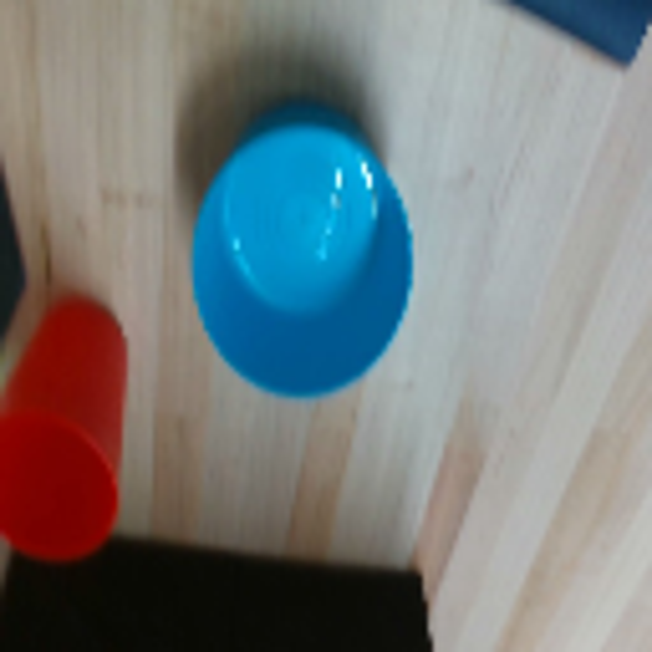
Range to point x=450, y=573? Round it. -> around 19 inches
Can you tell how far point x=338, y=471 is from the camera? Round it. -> around 18 inches
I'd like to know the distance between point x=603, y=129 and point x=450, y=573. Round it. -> around 11 inches
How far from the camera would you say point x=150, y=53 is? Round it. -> around 13 inches
